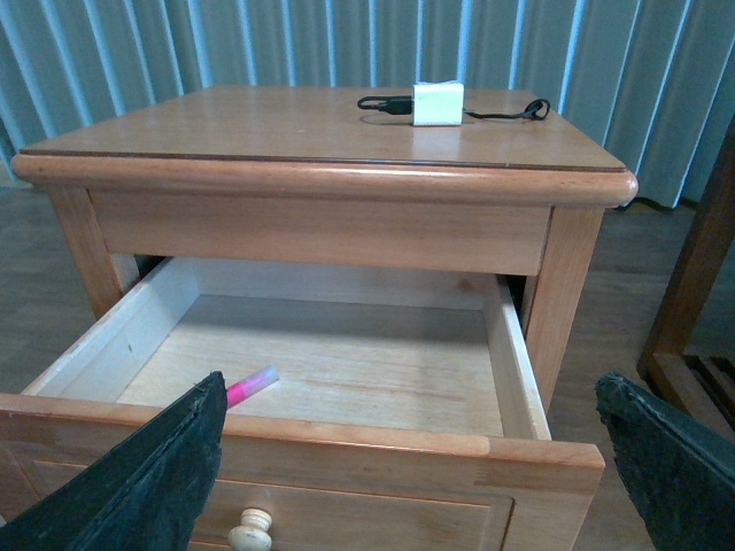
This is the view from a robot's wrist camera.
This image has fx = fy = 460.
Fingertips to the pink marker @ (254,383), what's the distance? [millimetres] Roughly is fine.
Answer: 336 millimeters
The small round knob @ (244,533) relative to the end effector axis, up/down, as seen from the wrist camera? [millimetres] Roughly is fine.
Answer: 189 millimeters down
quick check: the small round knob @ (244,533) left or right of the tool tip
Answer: Left
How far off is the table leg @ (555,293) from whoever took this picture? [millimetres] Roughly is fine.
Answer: 385 millimeters
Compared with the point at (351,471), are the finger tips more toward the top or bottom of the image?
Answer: Top
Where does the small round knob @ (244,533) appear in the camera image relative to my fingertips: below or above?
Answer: Below
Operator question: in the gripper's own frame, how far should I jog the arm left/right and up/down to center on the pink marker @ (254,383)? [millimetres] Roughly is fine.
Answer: 111 millimeters left, 216 millimeters down
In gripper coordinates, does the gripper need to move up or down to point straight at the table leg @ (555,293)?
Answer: Down
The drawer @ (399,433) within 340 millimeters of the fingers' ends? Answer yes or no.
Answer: Yes
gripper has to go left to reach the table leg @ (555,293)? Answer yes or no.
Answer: No
